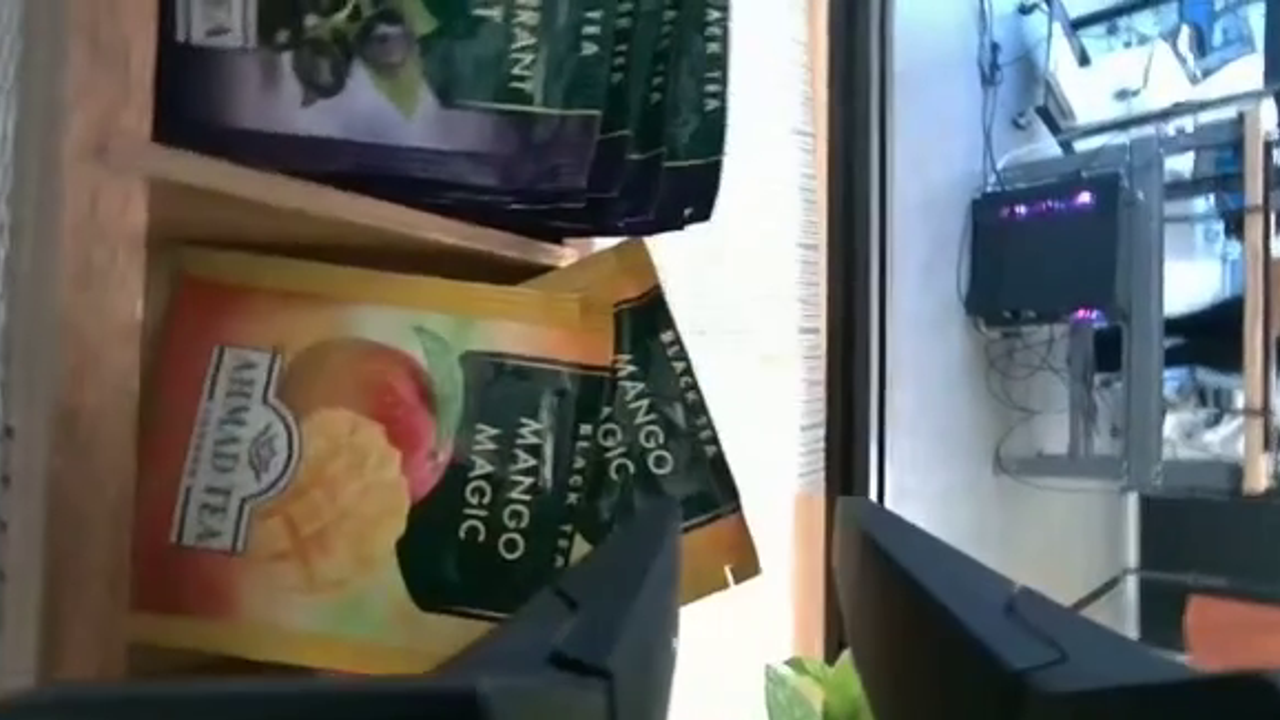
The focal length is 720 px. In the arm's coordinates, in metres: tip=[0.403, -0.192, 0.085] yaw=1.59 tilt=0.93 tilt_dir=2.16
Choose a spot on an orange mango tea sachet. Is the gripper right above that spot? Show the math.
Orange mango tea sachet: pixel (401, 499)
Spot straight below the gripper: (719, 521)
Gap right in the image ≈ -0.037 m
Gap up in the image ≈ 0.004 m
Image right, in the arm's axes = (cos(yaw), sin(yaw)) = (cos(1.59), sin(1.59)) = (-0.019, 1.000)
Image up, in the arm's axes = (-sin(yaw), cos(yaw)) = (-1.000, -0.019)
Move = gap right × image right + gap up × image up = -0.037 × (-0.019, 1.000) + 0.004 × (-1.000, -0.019) = (-0.003, -0.037) m
Target = tip + move = (0.403, -0.192) + (-0.003, -0.037) = (0.400, -0.229) m
Distance to move = √((-0.003)² + (-0.037)²) = 0.037 m
Lined up (within 0.02 m)? 0.037 ≥ 0.02, so no
